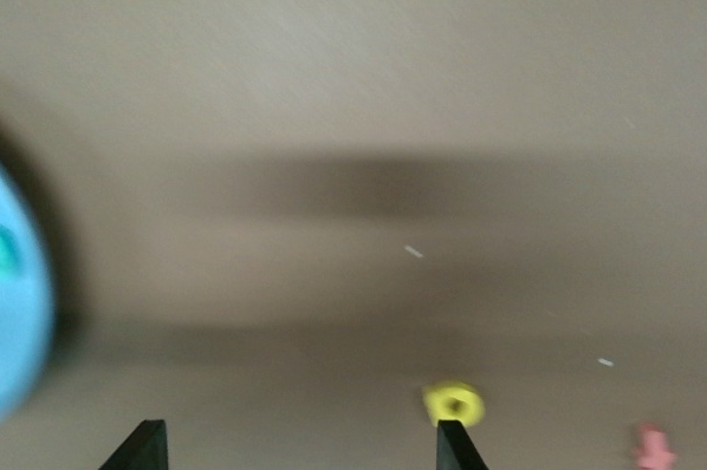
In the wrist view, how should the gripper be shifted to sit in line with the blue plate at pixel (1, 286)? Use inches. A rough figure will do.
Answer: left by 6 in, up by 2 in
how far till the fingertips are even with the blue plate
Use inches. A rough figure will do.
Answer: approximately 3 in
